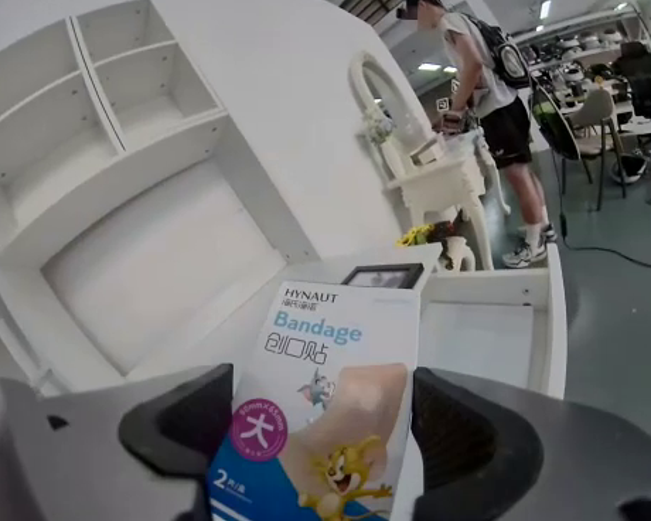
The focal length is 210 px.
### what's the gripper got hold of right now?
a box of bandages

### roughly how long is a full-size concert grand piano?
about 2.7 metres (9 feet)

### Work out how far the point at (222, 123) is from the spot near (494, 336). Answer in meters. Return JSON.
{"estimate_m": 0.806}

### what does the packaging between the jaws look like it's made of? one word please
cardboard

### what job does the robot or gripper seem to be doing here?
moving a small box near an open drawer

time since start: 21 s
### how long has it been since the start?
it's been 21 seconds since the start.

